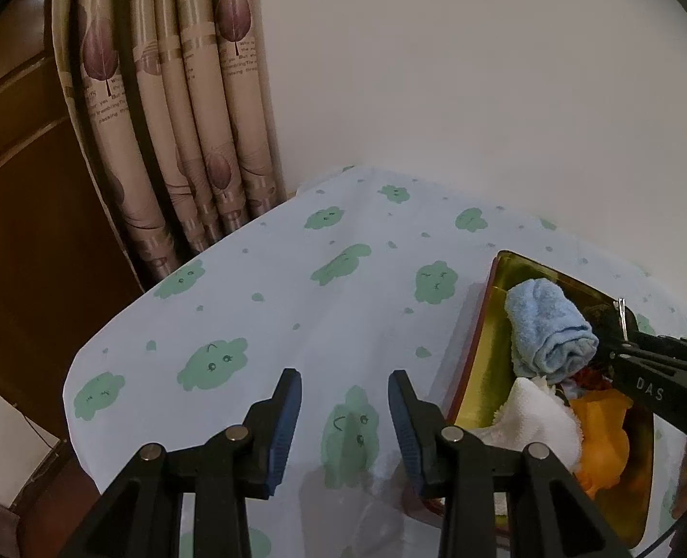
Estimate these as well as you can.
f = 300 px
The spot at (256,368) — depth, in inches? ~8.4 in
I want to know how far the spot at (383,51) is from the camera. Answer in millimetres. ~391 mm
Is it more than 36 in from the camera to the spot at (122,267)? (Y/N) N
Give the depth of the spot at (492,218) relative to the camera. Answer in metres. ~0.395 m
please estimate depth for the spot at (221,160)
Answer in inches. ~23.0 in
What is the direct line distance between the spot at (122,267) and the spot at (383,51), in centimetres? ~63.3 cm
